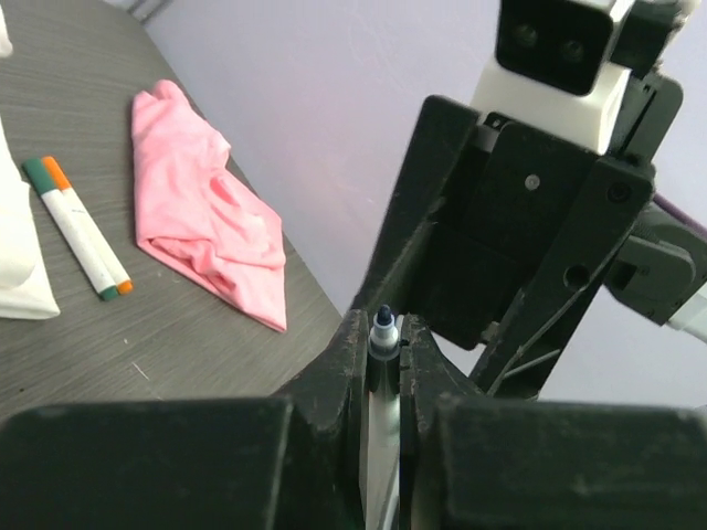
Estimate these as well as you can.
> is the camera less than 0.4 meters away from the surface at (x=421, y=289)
yes
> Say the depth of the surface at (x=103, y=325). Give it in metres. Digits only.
0.353
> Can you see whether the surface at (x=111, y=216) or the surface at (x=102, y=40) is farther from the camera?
surface at (x=102, y=40)
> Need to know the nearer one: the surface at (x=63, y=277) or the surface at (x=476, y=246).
surface at (x=476, y=246)
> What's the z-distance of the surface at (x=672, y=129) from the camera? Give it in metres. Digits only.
0.581
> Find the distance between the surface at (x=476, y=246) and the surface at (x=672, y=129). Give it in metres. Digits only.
0.550
